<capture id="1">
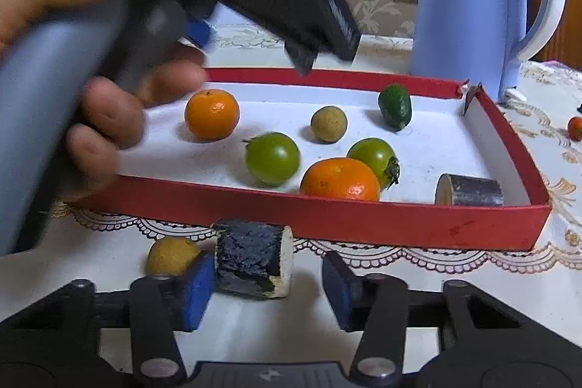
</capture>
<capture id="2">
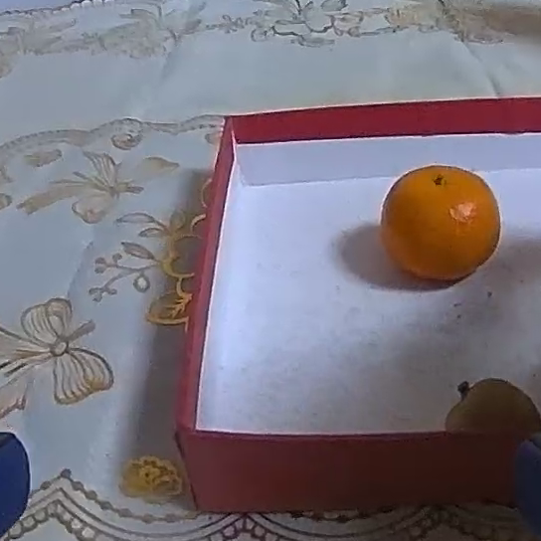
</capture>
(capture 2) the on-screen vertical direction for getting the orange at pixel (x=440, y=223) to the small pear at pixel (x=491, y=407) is down
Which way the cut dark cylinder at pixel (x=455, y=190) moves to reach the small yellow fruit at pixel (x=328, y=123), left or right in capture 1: left.
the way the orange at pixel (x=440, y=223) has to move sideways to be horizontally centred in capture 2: left.
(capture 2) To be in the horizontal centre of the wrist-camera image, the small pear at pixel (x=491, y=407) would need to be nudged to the left.
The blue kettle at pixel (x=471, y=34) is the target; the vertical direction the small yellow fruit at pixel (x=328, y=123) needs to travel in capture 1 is up.
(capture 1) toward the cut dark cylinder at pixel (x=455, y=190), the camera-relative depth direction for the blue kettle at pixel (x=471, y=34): closer
